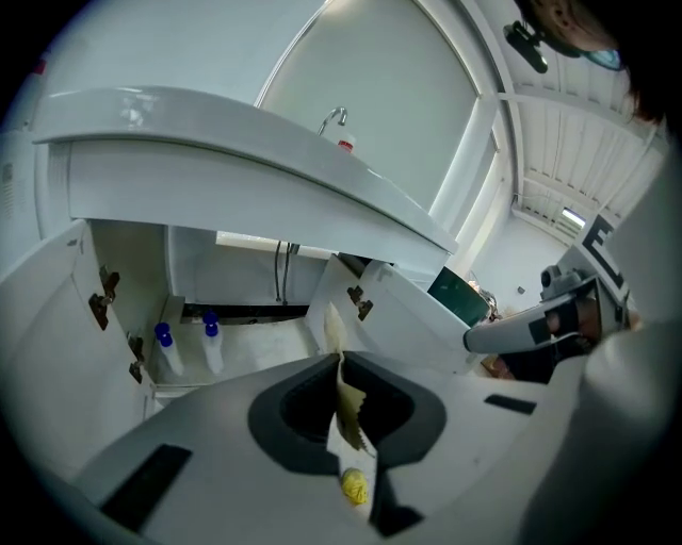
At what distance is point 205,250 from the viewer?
528 millimetres

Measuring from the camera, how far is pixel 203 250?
52.2 centimetres

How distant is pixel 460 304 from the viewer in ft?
2.388

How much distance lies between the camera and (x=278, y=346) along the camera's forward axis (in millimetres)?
539

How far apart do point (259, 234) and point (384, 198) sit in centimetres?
19.3

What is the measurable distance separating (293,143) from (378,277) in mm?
327

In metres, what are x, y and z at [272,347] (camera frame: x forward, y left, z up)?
(0.524, 0.247, -0.265)

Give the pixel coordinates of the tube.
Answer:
[339,373]

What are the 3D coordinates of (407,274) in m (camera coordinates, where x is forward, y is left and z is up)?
(0.441, -0.191, 0.000)

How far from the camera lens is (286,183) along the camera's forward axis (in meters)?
0.174

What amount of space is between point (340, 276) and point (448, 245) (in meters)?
0.384

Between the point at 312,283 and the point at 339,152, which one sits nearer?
the point at 339,152

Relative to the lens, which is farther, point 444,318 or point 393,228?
point 393,228

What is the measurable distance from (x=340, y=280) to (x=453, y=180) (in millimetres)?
1679

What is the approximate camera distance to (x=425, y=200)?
133.2 cm

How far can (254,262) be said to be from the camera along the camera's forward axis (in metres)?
0.673

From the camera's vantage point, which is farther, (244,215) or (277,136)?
(244,215)

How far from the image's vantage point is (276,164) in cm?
14.3
